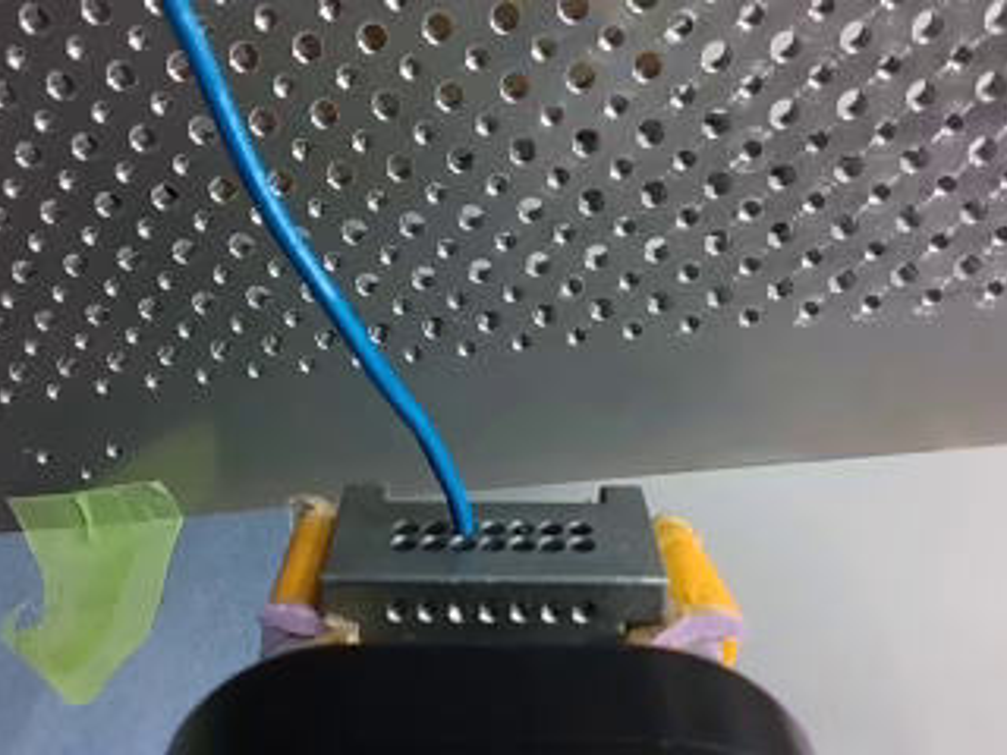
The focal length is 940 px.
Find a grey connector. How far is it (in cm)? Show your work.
Location: (495, 596)
Edge pixels: (325, 563), (662, 563)
Size in pixels = 662 - 325 = 337 px
True size ≈ 4.0 cm
Distance = focal length × true size / size in pixels = 940 × 4.0 / 337 = 11.2 cm
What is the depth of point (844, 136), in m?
0.295
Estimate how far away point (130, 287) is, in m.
0.338
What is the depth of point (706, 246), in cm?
31.8
